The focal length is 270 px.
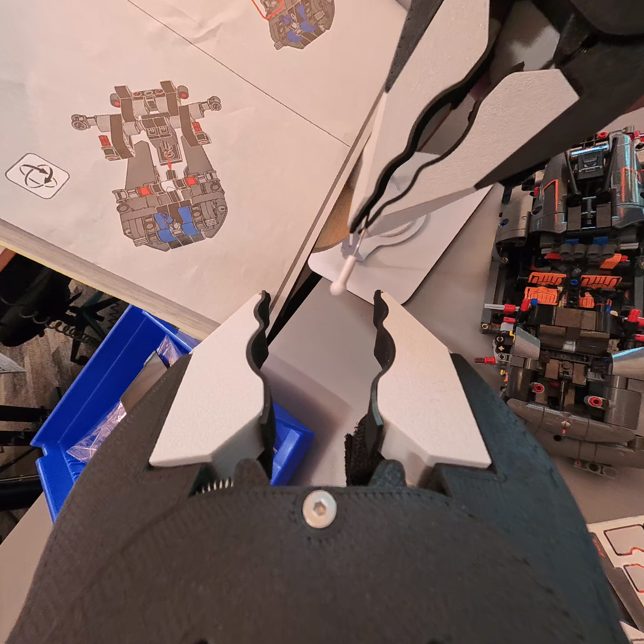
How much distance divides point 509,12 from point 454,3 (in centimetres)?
2.4

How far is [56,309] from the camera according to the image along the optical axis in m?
1.529

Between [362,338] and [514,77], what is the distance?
0.244m

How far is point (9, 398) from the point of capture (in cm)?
224.8

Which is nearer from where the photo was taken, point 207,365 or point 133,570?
point 133,570

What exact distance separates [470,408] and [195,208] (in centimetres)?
14.8

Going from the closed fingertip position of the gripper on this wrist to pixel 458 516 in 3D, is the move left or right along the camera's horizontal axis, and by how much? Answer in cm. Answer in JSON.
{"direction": "right", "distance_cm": 2.4}

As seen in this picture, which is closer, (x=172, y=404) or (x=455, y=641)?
(x=455, y=641)

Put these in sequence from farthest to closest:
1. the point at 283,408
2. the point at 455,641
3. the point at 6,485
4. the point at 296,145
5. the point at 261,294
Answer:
the point at 6,485 → the point at 283,408 → the point at 296,145 → the point at 261,294 → the point at 455,641

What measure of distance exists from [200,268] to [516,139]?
151mm

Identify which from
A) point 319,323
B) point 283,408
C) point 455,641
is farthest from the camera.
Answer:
point 319,323

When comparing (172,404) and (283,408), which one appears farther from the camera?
(283,408)

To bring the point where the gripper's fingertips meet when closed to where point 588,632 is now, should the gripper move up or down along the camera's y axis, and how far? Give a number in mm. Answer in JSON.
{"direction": "down", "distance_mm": 61}

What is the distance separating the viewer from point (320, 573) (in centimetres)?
4.2

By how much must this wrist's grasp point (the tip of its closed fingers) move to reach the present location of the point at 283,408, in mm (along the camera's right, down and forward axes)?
(-46, 120, 174)

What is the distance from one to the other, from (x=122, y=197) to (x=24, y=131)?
1.62 inches

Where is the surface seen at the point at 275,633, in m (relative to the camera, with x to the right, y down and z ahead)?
(-0.006, 0.042, 0.037)

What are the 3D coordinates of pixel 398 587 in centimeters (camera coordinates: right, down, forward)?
(1.1, 4.0, 4.1)

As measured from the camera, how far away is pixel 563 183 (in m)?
0.233

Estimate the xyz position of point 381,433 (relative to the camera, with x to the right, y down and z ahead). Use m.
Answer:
(0.016, 0.029, 0.070)

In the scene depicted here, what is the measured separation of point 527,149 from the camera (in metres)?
0.109

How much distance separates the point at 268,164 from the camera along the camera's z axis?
5.89 inches

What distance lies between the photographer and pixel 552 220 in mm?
223

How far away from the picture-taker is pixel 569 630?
0.121ft

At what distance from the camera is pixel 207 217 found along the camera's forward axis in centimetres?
13.9

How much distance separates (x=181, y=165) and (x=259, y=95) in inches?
2.36

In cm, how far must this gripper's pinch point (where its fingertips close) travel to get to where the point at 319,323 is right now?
20.1
